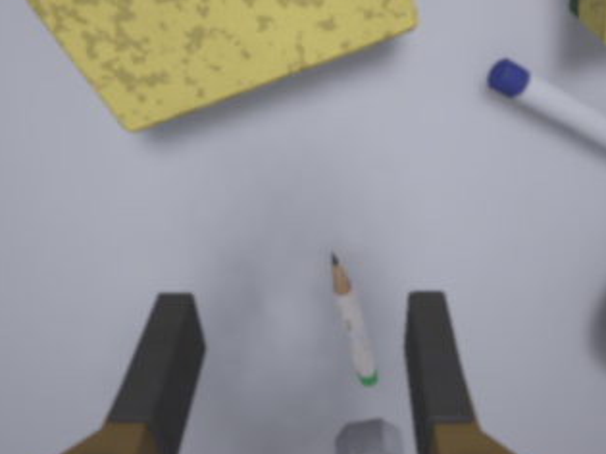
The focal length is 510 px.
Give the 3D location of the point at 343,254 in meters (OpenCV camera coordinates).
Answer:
(0.019, 0.012, 0.227)

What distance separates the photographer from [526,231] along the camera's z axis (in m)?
0.220

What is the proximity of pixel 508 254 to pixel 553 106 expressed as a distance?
8.6 centimetres

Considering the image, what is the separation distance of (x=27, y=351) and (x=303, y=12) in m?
0.228

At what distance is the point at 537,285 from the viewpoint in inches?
9.72

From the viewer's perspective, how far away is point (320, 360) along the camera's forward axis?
0.937 feet

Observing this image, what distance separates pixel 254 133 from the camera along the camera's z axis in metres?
0.181

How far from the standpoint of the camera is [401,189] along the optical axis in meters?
0.201

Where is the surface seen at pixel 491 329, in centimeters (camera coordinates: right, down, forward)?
(10.2, 5.5, 27.2)

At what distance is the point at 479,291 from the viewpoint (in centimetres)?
24.8

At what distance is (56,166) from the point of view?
18.9 cm

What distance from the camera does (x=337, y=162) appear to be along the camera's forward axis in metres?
0.191
